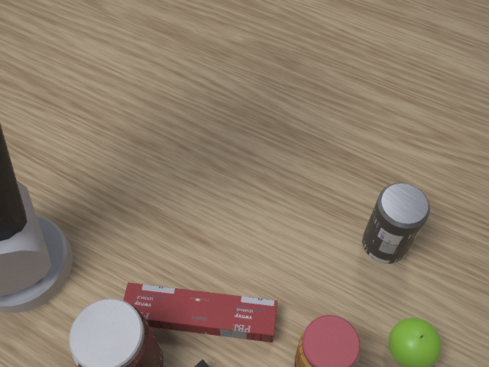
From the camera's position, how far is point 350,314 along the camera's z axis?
2.406ft

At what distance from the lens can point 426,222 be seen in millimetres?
805

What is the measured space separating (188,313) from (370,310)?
248 mm

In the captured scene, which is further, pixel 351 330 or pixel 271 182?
pixel 271 182

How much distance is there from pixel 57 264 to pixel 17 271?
0.243 ft

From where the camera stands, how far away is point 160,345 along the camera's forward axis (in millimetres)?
715

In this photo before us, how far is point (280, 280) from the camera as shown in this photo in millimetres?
760

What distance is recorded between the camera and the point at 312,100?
3.045 feet

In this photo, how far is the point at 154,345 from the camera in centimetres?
63.5

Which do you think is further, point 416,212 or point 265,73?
point 265,73

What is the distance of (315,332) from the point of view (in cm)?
61.6

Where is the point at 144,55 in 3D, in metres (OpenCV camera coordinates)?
(-0.183, -0.234, 0.988)

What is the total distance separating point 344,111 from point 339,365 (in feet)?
1.503

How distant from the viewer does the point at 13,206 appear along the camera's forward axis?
0.612 m

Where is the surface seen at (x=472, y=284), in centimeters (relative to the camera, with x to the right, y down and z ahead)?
(31.9, 14.1, 75.3)

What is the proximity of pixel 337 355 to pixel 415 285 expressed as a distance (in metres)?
0.209

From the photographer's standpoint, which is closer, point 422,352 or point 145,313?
point 422,352

